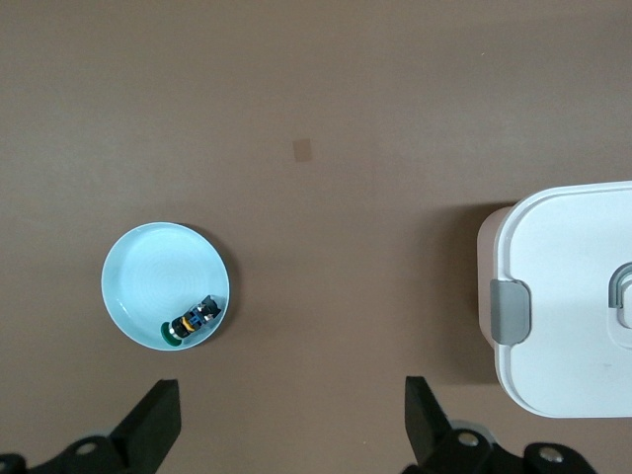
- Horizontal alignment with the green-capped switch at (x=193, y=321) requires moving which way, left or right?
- I'm going with left.
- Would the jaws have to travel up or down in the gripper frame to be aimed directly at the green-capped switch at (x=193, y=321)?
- Move down.
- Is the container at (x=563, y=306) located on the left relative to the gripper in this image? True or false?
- False
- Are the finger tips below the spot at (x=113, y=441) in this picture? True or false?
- False.
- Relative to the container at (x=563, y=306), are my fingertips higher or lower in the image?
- The fingertips are lower in the image.
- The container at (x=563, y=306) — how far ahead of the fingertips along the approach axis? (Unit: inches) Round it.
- 8 inches along the approach axis.
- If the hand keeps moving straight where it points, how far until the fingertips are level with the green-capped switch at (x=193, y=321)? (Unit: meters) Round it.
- Looks like 0.35 meters.
